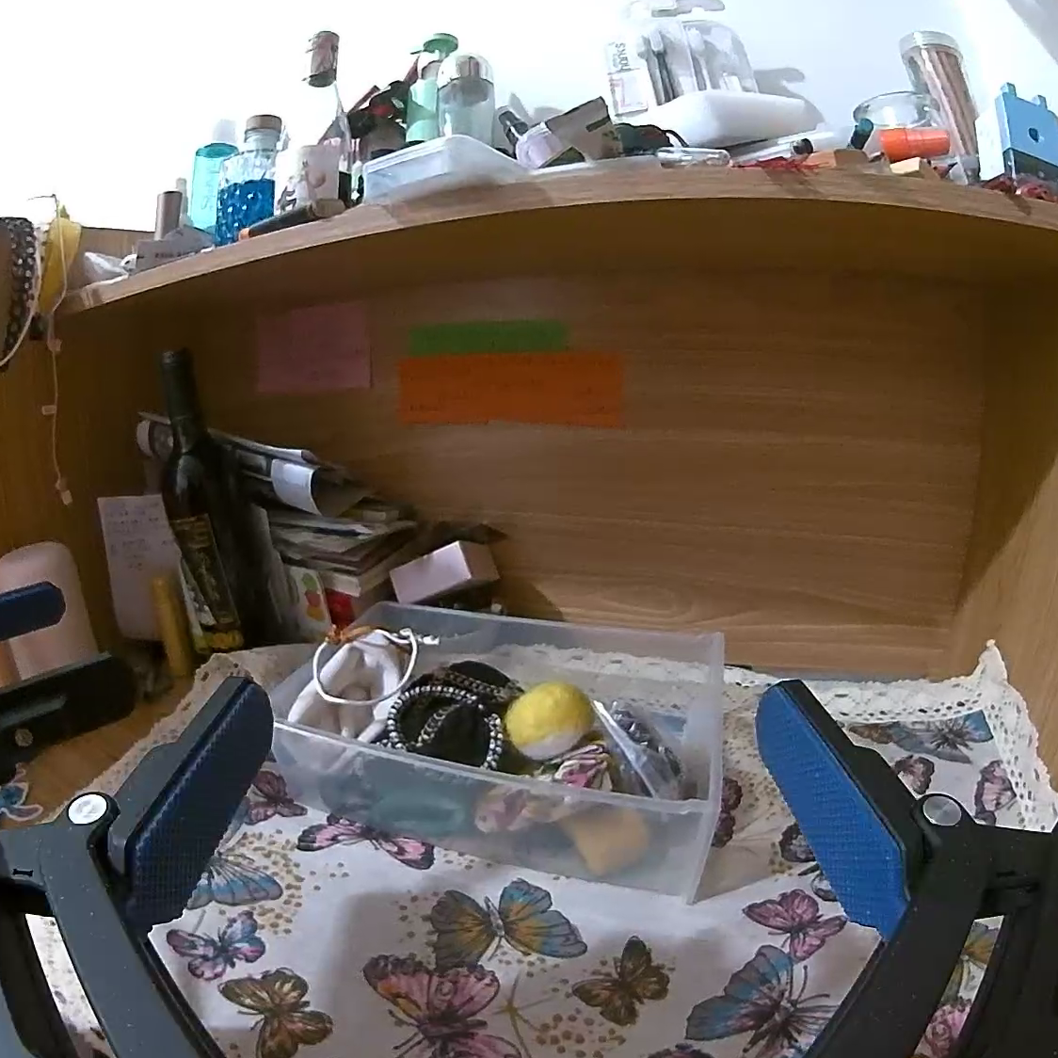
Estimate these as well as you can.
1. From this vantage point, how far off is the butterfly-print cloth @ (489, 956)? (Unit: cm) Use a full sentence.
The butterfly-print cloth @ (489, 956) appears at a camera distance of 21.8 cm.
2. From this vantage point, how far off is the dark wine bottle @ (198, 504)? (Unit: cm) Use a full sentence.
The dark wine bottle @ (198, 504) appears at a camera distance of 40.4 cm.
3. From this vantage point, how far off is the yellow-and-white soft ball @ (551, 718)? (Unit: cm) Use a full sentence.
The yellow-and-white soft ball @ (551, 718) appears at a camera distance of 28.9 cm.
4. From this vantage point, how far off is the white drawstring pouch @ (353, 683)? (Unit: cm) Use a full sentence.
The white drawstring pouch @ (353, 683) appears at a camera distance of 33.3 cm.
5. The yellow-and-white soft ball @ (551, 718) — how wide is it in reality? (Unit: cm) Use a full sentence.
The yellow-and-white soft ball @ (551, 718) has a width of 4.7 cm.
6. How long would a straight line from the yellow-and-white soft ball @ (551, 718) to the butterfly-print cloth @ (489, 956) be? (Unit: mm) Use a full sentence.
The estimated distance from the butterfly-print cloth @ (489, 956) to the yellow-and-white soft ball @ (551, 718) is 129 mm.
